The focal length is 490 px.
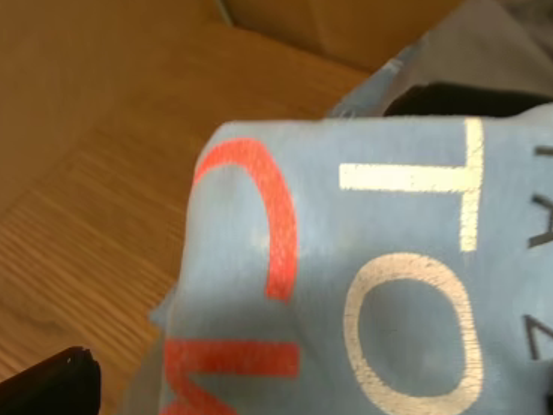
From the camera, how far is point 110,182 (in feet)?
1.192

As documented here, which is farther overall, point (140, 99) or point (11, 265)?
point (140, 99)

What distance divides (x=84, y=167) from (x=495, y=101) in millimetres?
297

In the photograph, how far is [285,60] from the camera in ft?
1.292

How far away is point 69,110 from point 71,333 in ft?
0.541

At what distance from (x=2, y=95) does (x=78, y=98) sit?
0.054 m

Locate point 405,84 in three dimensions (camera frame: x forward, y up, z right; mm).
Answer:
(210, 55, 57)

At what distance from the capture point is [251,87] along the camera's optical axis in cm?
38.6

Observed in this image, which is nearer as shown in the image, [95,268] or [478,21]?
[478,21]

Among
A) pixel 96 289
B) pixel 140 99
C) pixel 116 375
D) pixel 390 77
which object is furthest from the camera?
pixel 140 99

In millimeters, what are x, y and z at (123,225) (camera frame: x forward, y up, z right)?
(339, -12, -101)

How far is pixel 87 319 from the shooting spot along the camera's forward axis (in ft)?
1.001

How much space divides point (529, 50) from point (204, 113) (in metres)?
0.245

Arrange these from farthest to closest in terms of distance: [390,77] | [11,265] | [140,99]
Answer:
[140,99], [11,265], [390,77]

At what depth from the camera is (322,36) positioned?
368 mm

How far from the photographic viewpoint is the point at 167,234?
32.6cm

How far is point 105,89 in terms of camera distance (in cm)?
39.0

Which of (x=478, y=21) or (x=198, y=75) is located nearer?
(x=478, y=21)

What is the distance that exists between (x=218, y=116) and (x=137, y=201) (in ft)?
0.288

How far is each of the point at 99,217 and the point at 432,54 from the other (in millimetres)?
244

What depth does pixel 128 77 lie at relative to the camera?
402 mm

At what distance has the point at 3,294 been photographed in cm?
32.9

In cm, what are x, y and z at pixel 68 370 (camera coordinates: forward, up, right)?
(9.0, -2.9, -3.6)
